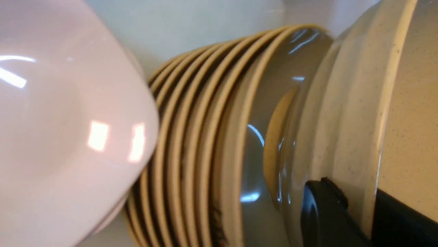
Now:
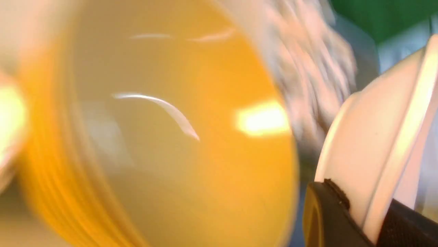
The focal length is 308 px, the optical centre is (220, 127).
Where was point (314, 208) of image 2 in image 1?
on the gripper
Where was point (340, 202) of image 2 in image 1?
on the gripper
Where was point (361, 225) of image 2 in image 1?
on the gripper
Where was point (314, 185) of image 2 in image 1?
on the gripper
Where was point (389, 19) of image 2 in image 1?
out of view
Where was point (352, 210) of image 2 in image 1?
on the gripper
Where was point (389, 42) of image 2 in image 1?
out of view
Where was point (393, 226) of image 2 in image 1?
on the gripper
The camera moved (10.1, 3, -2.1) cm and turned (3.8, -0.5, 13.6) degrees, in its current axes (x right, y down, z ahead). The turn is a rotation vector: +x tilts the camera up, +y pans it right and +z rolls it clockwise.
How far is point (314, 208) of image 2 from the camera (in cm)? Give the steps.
Same point in image 1: it moves with the camera, so can't triangulate
Estimated depth: about 9.7 cm
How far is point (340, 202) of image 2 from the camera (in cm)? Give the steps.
Same point in image 1: it moves with the camera, so can't triangulate
Estimated depth: about 10.0 cm
